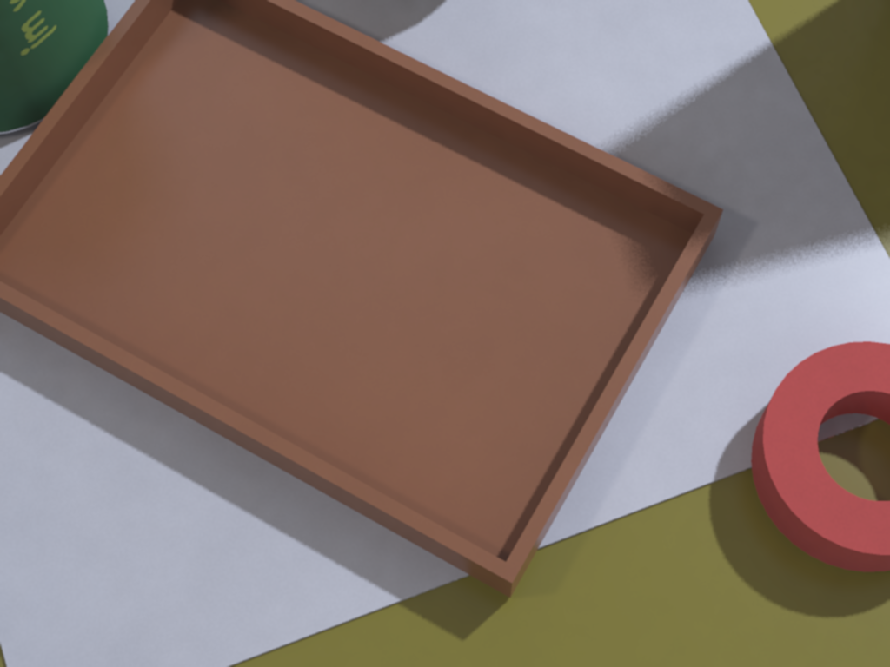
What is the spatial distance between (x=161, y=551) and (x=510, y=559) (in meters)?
0.100

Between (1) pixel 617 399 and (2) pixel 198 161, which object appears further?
(2) pixel 198 161

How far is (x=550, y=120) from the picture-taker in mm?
486

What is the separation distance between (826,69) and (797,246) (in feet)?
0.214

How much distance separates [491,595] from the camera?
429 millimetres

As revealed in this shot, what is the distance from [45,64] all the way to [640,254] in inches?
7.39

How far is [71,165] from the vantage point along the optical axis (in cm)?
47.8

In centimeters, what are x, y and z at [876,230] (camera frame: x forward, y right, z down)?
(47.1, 13.2, -3.2)

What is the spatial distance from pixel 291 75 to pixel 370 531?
151 millimetres

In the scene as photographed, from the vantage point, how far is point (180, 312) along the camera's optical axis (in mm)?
459

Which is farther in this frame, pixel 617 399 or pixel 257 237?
pixel 257 237

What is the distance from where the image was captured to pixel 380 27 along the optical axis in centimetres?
50.0

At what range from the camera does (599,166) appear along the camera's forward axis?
46.2 centimetres

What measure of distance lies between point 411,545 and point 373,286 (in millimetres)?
80

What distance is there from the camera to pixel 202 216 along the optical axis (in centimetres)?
47.1

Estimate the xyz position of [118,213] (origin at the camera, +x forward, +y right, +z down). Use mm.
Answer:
(472, -100, -37)

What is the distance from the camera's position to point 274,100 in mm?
486

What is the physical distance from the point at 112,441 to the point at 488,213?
0.131m

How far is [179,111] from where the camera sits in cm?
48.5

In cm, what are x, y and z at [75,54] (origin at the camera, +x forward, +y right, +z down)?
(47.2, -11.3, -8.6)
